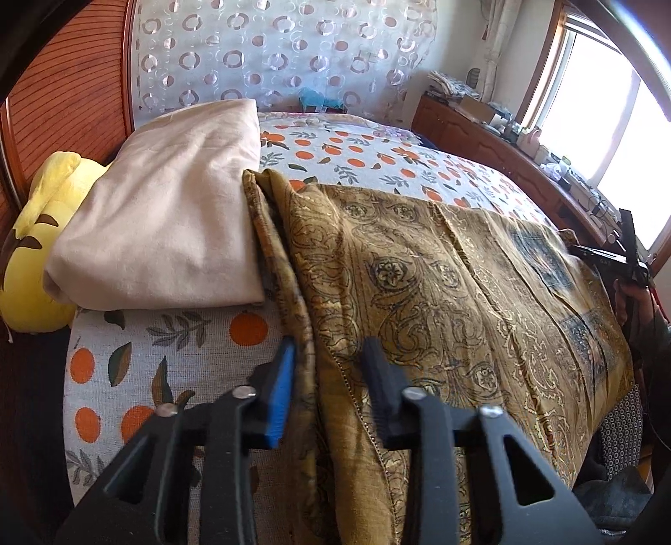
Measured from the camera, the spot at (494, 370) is 12 centimetres away.
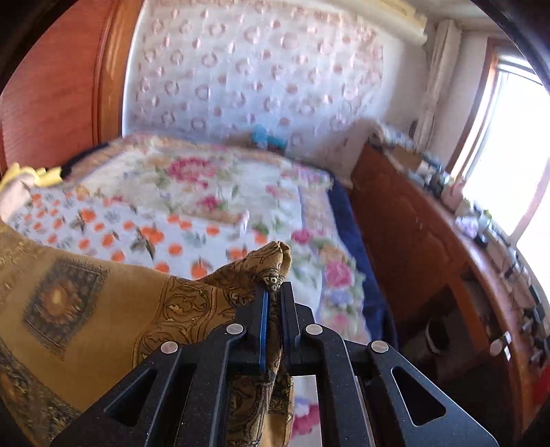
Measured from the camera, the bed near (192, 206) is 68 centimetres away.
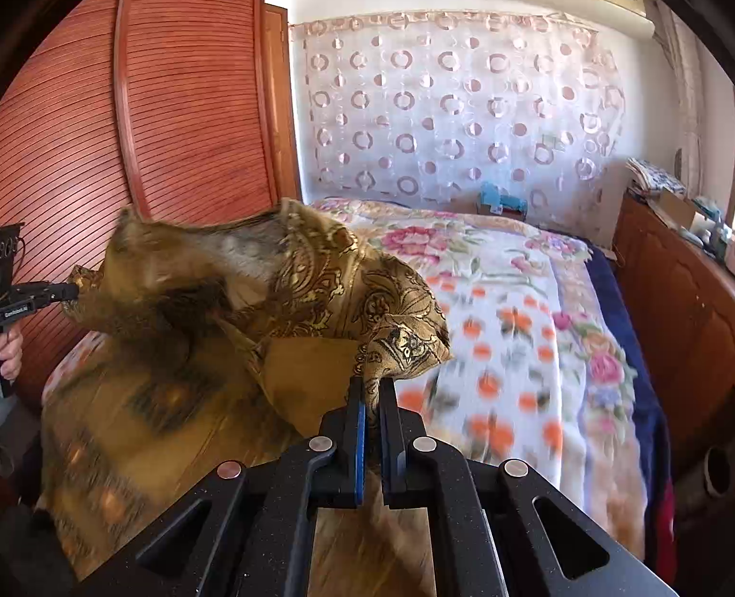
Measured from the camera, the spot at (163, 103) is 66 centimetres away.
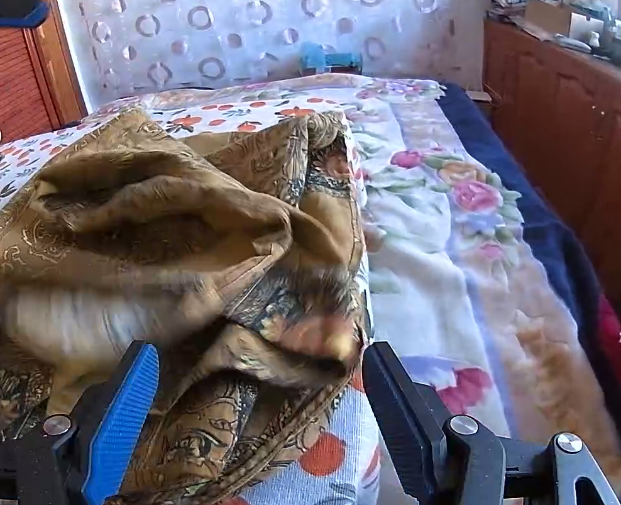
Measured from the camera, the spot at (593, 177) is 108 centimetres away.
